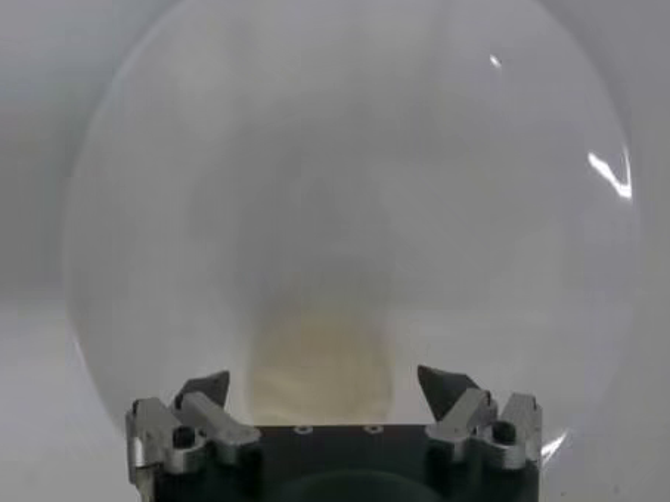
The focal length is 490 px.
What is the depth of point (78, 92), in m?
0.239
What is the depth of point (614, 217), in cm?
29.0
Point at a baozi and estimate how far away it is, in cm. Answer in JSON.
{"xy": [320, 365], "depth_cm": 27.5}
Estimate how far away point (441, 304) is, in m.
0.288
